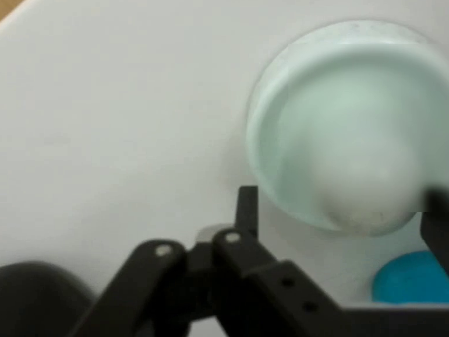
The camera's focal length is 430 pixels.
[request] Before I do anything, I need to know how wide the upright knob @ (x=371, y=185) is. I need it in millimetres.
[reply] 108mm
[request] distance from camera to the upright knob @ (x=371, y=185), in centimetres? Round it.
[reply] 16cm
